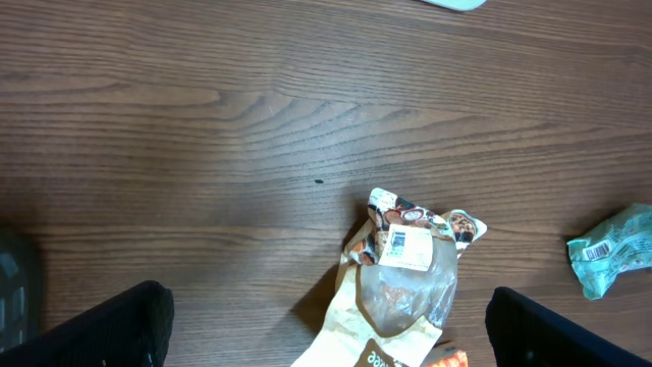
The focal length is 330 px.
distance left right from fingers to the teal packet in meters?
0.325 metres to the right
What forward distance along the gripper's axis separates the fingertips from the teal packet in meters?
0.234 metres
